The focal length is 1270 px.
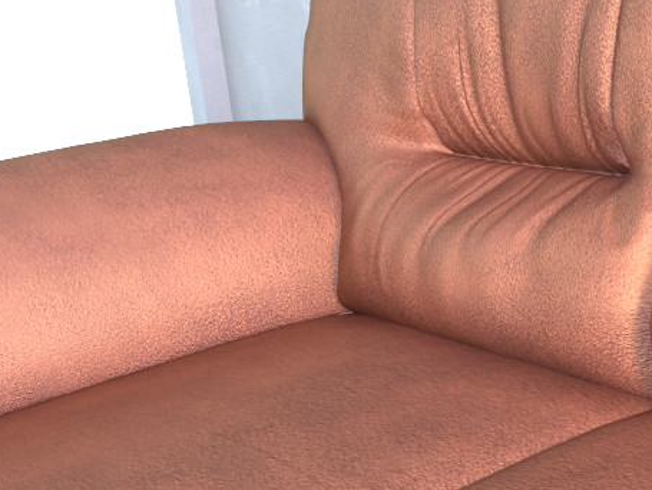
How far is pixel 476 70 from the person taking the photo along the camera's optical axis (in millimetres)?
1323

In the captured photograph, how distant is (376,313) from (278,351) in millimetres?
137

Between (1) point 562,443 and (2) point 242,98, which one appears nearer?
(1) point 562,443

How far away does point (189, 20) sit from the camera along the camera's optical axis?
3.98 m

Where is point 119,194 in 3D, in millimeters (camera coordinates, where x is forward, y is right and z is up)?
(1453, -229, 58)

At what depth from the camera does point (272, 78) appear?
381 centimetres

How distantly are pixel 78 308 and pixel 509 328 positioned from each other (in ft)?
1.53

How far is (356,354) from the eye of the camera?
128 cm

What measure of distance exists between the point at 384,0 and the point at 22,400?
1.91 feet

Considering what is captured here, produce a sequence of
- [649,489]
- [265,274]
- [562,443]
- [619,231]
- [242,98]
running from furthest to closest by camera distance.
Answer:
[242,98] > [265,274] > [619,231] > [562,443] > [649,489]

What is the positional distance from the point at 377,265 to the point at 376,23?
0.30 meters

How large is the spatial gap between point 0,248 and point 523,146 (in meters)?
0.55

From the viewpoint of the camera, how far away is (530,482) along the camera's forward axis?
945 millimetres

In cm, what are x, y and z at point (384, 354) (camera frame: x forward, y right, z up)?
(127, 6, -11)

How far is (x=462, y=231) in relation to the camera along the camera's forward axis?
1.25 metres

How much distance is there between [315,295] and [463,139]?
26 centimetres

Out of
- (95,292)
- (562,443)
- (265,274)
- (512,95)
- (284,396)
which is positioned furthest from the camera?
(265,274)

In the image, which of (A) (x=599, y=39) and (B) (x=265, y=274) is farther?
(B) (x=265, y=274)

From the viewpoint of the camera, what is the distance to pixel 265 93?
3.87m

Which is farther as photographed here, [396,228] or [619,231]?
[396,228]

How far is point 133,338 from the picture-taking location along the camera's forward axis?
1.39m

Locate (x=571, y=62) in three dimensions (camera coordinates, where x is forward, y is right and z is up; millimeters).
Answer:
(1193, 234, 175)

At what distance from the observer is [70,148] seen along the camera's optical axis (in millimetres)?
1549
